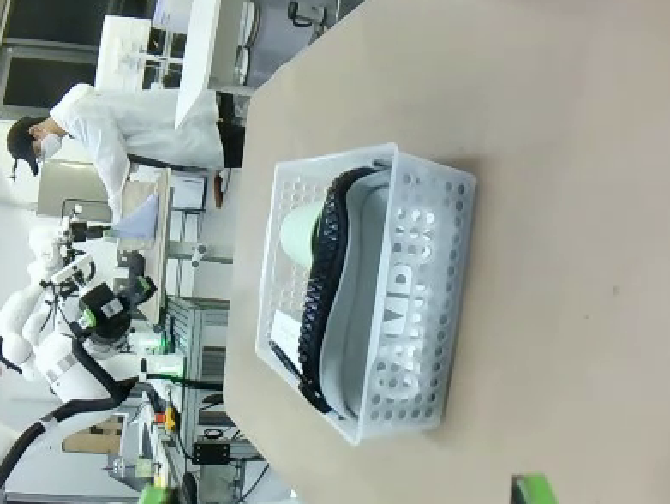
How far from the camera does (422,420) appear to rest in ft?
1.49

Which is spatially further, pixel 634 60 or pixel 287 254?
pixel 287 254

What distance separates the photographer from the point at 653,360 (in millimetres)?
283

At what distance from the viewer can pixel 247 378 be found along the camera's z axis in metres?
0.98

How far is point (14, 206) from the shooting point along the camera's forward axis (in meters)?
4.73

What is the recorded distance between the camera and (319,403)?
460 mm

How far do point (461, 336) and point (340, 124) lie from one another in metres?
0.35

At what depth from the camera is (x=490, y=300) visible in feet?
1.37

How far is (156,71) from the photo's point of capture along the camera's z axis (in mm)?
4546

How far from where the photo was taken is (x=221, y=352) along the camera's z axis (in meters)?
2.31

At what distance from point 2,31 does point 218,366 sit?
429.7 centimetres

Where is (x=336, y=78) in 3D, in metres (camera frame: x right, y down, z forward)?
(0.003, -0.211, 0.733)

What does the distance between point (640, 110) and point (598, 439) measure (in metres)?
0.18

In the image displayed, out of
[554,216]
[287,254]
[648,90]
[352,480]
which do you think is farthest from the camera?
[287,254]

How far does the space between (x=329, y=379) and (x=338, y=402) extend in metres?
0.02

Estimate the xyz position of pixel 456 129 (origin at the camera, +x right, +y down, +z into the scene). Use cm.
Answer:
(9.6, -9.7, 47.8)

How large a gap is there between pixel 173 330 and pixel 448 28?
2.21m

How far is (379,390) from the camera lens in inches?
17.16

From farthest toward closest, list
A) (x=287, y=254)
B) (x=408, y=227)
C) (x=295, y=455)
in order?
(x=295, y=455) → (x=287, y=254) → (x=408, y=227)

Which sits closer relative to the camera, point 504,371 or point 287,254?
point 504,371

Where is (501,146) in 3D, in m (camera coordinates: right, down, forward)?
(0.117, -0.075, 0.423)

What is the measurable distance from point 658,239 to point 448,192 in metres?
0.18
